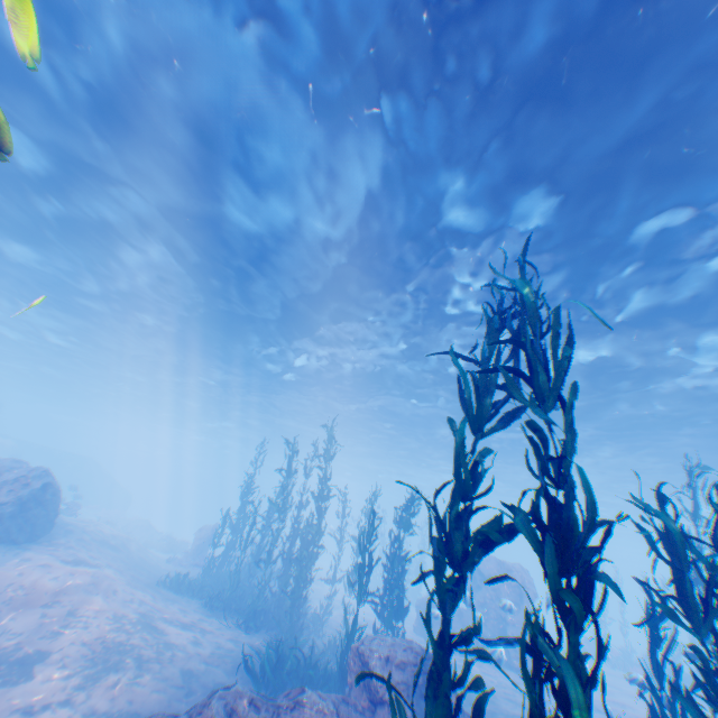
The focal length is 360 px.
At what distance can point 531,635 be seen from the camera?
123 inches

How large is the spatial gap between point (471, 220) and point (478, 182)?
1.28 m

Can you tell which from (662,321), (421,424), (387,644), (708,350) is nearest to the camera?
(387,644)

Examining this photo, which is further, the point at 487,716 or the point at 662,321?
the point at 662,321

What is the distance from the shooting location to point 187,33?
8164mm

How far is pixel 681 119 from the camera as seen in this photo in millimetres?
7672

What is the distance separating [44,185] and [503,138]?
1606cm

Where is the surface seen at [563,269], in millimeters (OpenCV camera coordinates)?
(6764, -2946, 11859)

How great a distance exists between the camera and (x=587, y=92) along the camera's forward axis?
7.60 m

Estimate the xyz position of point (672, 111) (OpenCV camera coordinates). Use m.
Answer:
(6.63, -5.23, 7.59)

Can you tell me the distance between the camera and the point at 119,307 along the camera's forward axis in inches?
832

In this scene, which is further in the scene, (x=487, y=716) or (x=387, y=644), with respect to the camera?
(x=487, y=716)

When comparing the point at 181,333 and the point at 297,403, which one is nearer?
the point at 181,333

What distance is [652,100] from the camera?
295 inches

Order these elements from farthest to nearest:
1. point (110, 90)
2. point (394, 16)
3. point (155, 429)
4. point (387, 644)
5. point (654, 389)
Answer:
point (155, 429) > point (654, 389) > point (110, 90) > point (387, 644) > point (394, 16)

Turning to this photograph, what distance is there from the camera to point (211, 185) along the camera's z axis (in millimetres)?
11828

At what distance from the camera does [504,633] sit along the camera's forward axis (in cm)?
1759

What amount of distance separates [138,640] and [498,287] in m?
12.3

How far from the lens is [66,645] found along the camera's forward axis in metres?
8.71

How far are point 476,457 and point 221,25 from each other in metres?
10.3

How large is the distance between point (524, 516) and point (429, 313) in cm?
1228

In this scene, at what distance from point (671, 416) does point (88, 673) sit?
25309 mm

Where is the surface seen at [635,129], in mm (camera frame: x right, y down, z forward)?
(6162, -5113, 8000)
